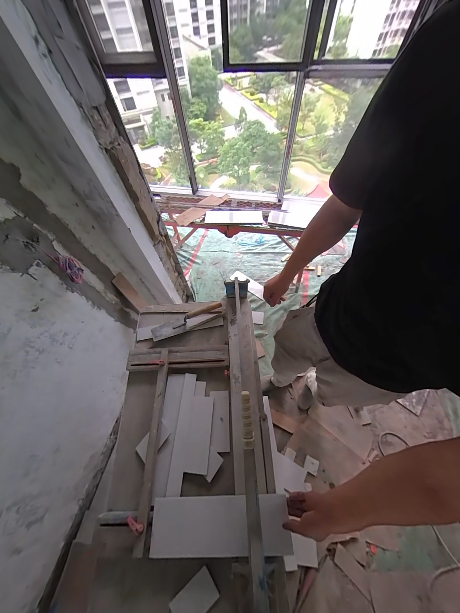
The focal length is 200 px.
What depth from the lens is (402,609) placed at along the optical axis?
0.967 m

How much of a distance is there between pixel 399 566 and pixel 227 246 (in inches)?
96.38

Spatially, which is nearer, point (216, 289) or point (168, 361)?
point (168, 361)

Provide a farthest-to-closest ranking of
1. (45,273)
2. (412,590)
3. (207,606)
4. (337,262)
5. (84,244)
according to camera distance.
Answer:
(337,262) > (412,590) > (84,244) > (45,273) > (207,606)

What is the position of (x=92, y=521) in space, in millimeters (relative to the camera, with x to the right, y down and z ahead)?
(-794, 1242, 1148)

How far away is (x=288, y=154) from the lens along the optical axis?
2146 millimetres

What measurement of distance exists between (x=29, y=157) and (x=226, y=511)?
122.3cm

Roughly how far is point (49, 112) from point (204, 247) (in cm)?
164.3

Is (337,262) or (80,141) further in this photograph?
(337,262)

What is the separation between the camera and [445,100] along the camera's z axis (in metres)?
0.244

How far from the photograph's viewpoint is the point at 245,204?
153.1 centimetres

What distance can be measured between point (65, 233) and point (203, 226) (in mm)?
839

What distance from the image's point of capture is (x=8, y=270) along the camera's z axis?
0.616m

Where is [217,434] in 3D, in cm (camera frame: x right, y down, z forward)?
(-4.6, 46.3, 71.6)

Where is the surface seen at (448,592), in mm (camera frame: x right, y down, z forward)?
(1060, 1391, 964)

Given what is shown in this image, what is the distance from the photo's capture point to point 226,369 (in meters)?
0.808

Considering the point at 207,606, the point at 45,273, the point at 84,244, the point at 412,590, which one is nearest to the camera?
the point at 207,606

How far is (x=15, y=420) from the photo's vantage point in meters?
0.706

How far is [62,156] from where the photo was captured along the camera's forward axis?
662mm

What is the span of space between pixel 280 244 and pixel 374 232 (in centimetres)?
188.7

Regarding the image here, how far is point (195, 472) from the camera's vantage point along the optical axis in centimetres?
66.2

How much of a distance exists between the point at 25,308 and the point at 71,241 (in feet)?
0.966

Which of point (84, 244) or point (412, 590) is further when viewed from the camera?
point (412, 590)
